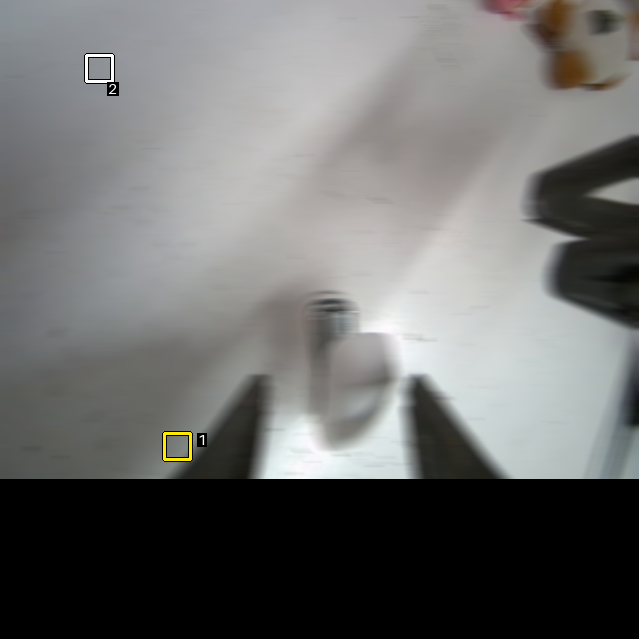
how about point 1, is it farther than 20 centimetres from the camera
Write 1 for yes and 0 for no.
0
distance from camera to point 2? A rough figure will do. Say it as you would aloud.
Fourteen centimetres.
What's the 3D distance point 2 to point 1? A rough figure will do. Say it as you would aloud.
Eighteen centimetres.
